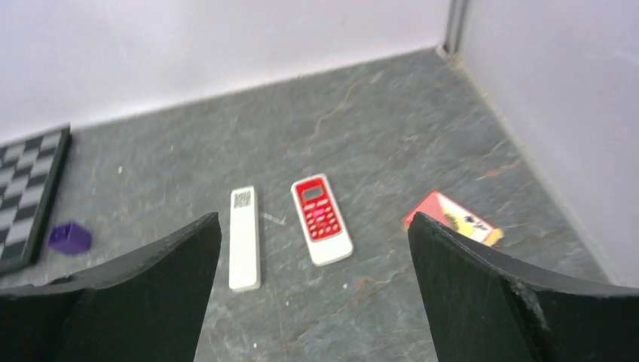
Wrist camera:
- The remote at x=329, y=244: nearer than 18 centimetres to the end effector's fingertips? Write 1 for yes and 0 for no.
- 0
